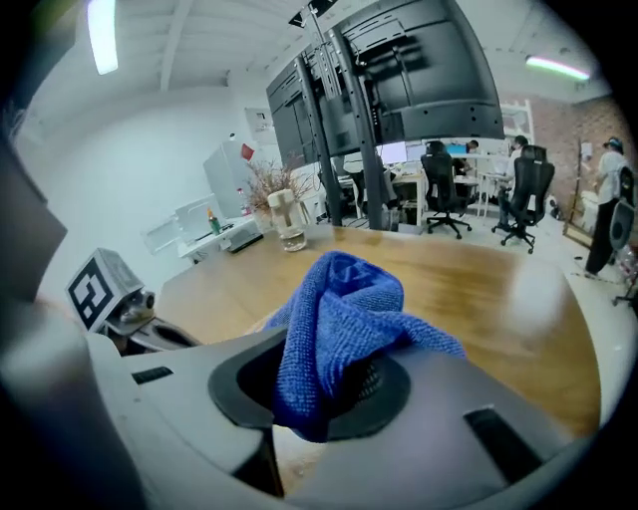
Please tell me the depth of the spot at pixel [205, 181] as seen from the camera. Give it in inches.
57.5 inches.
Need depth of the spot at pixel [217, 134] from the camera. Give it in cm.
139.5 centimeters.
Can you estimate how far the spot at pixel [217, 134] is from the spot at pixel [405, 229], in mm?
2282 millimeters.
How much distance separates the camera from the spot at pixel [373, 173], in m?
0.476 meters.
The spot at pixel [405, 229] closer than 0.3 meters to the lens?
No.
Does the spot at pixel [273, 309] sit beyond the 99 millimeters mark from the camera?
Yes.
